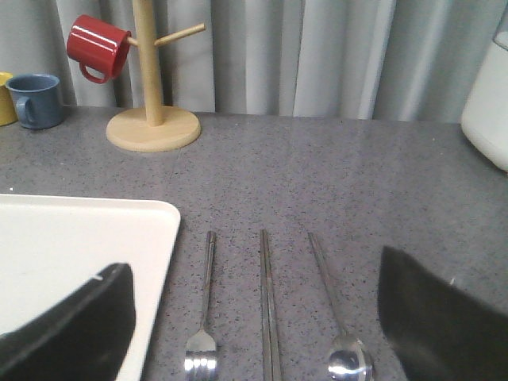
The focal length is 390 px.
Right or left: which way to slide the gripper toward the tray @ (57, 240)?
The answer is left.
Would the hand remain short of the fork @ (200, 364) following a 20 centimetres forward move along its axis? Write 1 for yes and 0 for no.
0
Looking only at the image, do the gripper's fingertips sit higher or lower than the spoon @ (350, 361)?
In the image, the gripper's fingertips appear higher than the spoon @ (350, 361).
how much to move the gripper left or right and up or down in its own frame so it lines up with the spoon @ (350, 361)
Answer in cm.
Shift 7.6 centimetres right and 17.9 centimetres down.
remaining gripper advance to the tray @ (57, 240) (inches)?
10.7 inches in the pointing direction.
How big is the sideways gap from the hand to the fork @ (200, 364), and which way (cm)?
Roughly 4.5 centimetres left for the fork @ (200, 364).
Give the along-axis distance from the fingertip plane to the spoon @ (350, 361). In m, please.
Roughly 0.152 metres.
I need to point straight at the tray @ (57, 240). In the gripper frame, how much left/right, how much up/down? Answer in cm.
The gripper should go 21.2 centimetres left and 13.5 centimetres down.
